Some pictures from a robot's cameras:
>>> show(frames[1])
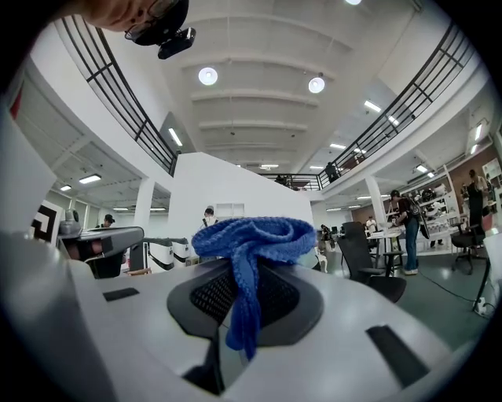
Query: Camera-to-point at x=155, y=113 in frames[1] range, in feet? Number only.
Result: 7.3
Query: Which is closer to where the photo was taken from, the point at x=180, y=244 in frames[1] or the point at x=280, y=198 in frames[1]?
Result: point at x=180, y=244 in frames[1]
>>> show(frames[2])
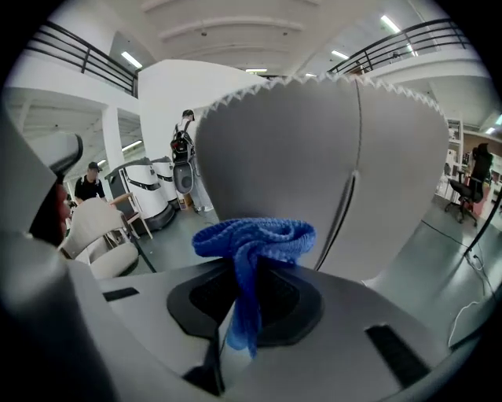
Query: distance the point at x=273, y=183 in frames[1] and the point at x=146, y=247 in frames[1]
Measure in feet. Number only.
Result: 10.1
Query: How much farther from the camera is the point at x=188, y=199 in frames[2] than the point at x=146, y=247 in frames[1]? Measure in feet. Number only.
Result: 2.1
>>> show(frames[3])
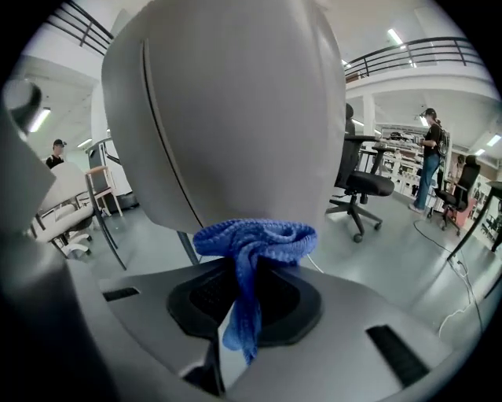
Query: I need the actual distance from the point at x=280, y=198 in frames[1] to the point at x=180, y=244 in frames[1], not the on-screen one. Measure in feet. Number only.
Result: 8.5
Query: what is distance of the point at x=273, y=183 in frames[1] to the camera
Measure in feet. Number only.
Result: 10.5
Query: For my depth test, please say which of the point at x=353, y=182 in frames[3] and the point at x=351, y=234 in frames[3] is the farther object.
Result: point at x=351, y=234 in frames[3]
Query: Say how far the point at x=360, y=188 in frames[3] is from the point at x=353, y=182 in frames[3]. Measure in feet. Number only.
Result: 0.2
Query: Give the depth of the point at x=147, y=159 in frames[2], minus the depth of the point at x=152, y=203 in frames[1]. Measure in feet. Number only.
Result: -9.2
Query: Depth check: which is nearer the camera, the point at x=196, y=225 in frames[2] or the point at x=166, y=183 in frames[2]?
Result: point at x=196, y=225 in frames[2]
